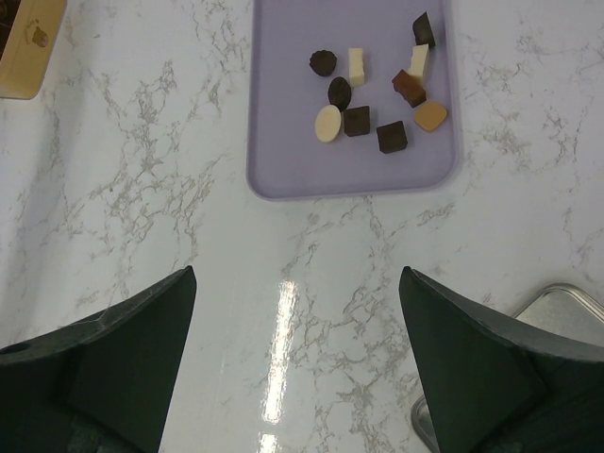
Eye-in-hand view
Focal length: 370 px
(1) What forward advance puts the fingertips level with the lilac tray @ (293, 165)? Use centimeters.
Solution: 23.6cm in the pointing direction.
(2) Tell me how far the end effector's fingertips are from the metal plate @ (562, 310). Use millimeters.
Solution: The fingertips are 279mm from the metal plate @ (562, 310).
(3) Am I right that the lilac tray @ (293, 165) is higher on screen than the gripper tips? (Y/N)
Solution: Y.
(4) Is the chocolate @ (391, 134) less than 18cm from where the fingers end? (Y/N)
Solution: N
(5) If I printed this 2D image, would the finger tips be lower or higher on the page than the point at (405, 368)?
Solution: The finger tips are higher in the 2D image.
